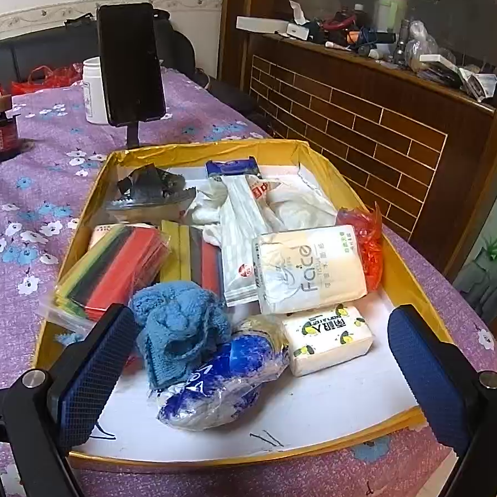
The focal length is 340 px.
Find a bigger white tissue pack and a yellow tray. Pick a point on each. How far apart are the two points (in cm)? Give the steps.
Bigger white tissue pack: pixel (311, 269), depth ≈ 20.0 cm
Yellow tray: pixel (431, 311), depth ≈ 18.8 cm
Difference across the image ≈ 8.1 cm
Depth difference = 20.0 - 18.8 = 1.2 cm
Distance = √(difference across the image² + depth difference²) = √(8.1² + 1.2²) = 8.2 cm
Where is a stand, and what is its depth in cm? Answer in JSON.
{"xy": [133, 135], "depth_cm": 43.6}
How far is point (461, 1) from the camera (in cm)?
73.1
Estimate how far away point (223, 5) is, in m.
1.581
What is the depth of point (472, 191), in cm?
76.3
